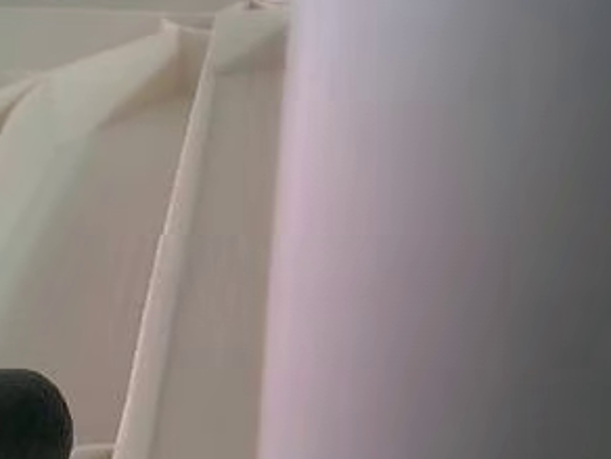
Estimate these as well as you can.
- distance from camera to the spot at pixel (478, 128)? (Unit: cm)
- about 4.4 centimeters
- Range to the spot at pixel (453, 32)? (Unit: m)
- about 0.044 meters
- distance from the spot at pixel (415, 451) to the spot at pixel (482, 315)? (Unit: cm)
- about 1.0 centimeters
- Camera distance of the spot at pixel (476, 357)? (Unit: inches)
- about 1.9 inches
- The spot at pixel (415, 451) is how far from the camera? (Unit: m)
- about 0.051 meters
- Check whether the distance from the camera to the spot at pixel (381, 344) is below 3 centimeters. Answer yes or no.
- no
